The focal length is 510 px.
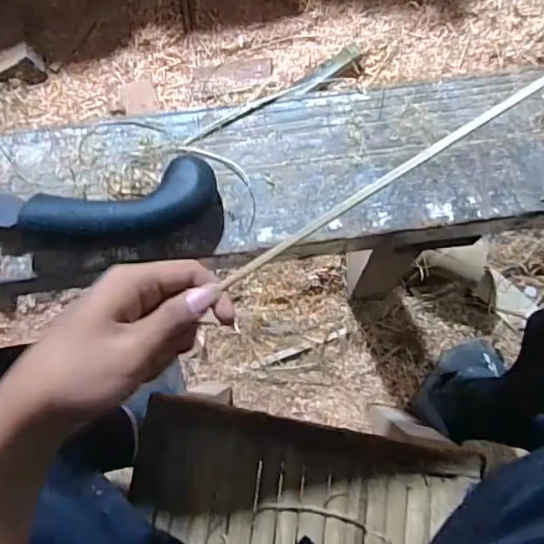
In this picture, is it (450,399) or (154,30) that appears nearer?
(450,399)

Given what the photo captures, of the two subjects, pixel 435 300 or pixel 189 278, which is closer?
pixel 189 278

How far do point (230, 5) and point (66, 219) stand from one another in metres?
0.667

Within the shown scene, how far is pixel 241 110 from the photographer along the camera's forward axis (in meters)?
0.403

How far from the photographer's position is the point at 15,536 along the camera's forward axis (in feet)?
1.026

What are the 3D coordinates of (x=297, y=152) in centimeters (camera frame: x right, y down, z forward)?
(2.0, -9.8, 39.2)

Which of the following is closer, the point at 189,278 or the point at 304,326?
the point at 189,278

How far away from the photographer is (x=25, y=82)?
0.858 metres

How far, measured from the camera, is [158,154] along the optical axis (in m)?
0.392

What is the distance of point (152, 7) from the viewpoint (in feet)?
2.753

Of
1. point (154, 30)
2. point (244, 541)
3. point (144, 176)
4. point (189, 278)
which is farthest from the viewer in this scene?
point (154, 30)

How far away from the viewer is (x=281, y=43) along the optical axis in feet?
2.778

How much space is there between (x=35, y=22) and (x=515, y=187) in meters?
0.910

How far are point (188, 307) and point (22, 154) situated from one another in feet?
0.680

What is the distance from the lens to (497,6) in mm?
832

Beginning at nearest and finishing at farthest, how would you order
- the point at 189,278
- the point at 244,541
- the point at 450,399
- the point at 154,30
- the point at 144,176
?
the point at 189,278, the point at 144,176, the point at 244,541, the point at 450,399, the point at 154,30

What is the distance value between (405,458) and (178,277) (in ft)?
1.127

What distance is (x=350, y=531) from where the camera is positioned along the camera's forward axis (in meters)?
0.542

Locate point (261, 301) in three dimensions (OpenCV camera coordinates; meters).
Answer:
(-0.018, 0.040, 0.897)

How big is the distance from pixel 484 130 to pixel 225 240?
223 millimetres

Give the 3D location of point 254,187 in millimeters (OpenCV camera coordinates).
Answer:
(-14, -69, 386)

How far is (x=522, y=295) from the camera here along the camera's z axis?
0.866 metres

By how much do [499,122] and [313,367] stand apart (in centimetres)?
59.0
